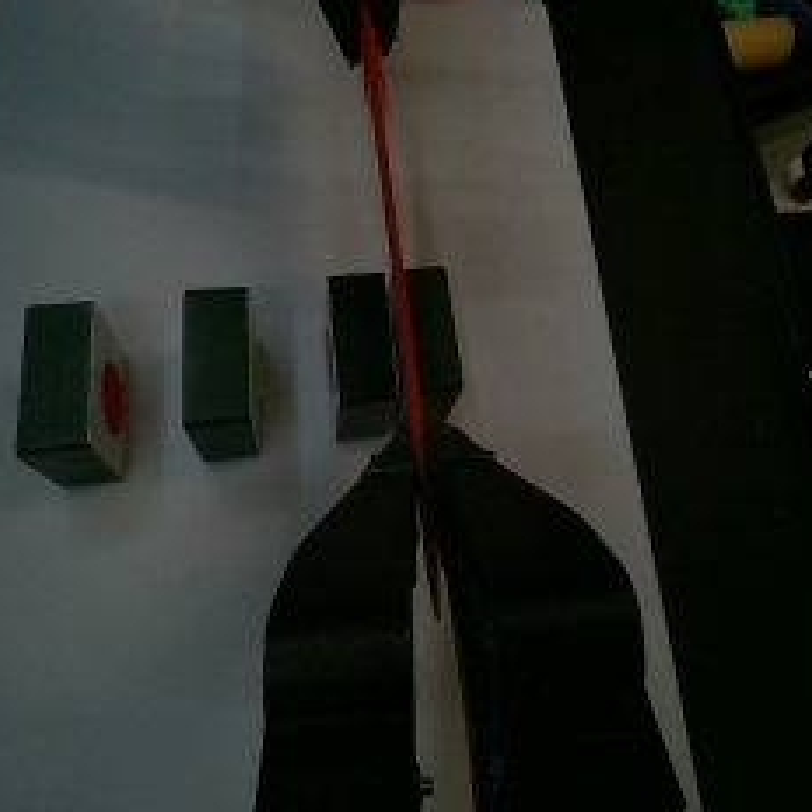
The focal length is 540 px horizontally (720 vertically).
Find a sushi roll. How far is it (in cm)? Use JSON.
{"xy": [232, 372], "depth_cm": 16.4}
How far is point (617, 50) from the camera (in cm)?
28.4
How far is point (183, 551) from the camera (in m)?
0.180
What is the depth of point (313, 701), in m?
0.070
